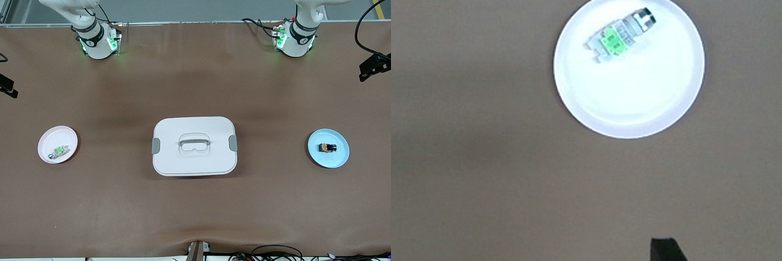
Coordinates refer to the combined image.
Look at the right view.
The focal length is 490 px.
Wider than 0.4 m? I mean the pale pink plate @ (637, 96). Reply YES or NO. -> NO
